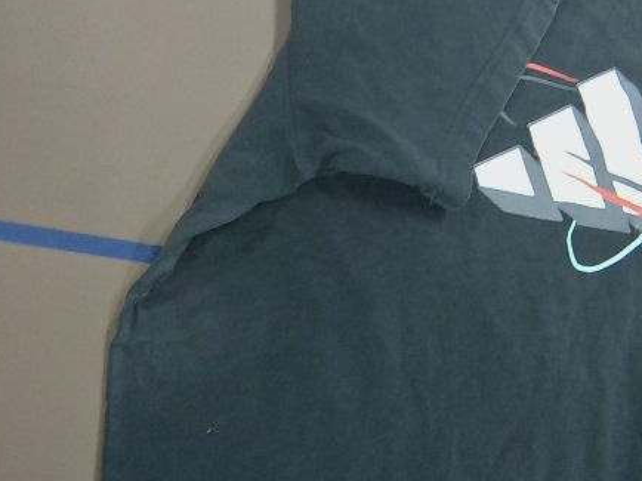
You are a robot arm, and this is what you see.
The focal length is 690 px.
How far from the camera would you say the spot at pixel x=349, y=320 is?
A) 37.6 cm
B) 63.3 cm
A
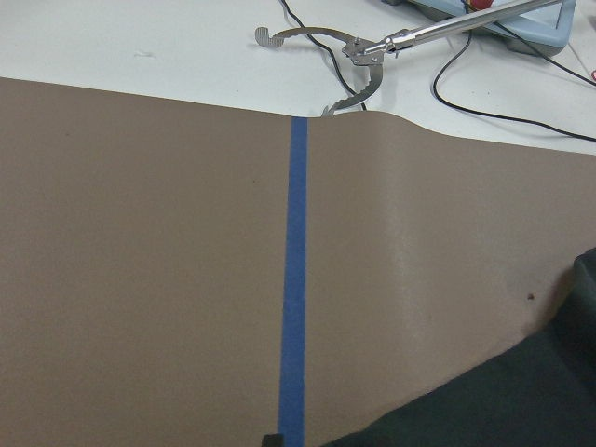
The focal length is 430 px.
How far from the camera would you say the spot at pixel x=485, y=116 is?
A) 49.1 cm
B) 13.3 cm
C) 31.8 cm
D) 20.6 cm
A
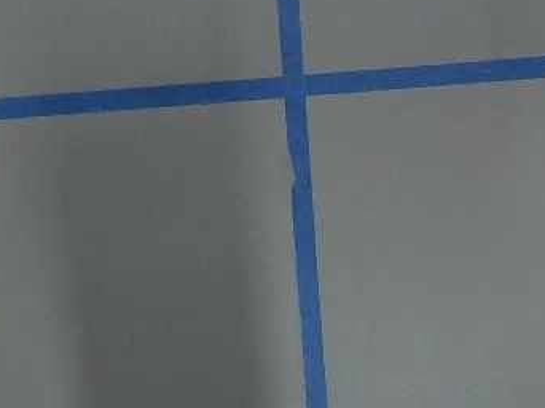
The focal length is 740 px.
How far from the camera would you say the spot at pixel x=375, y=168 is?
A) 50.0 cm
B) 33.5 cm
B
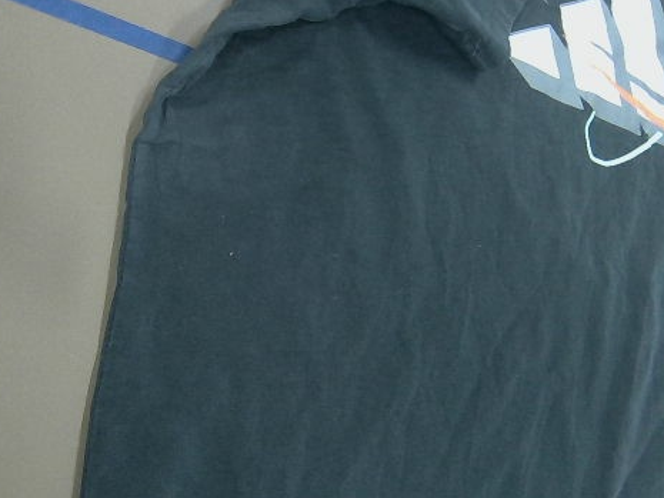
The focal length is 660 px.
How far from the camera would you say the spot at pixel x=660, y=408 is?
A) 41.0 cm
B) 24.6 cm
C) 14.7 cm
A
